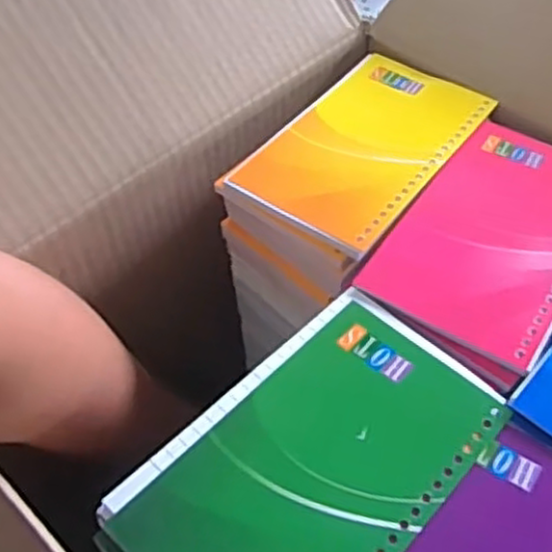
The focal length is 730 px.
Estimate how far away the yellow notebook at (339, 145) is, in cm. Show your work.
Edges: (217, 190), (494, 101)
True size ≈ 15.0 cm
Size in pixels = sqrt((494 - 217)^2 + (190 - 101)^2) = 291 px
Depth = focal length * true size / size in pixels = 730 * 15.0 / 291 = 37.6 cm
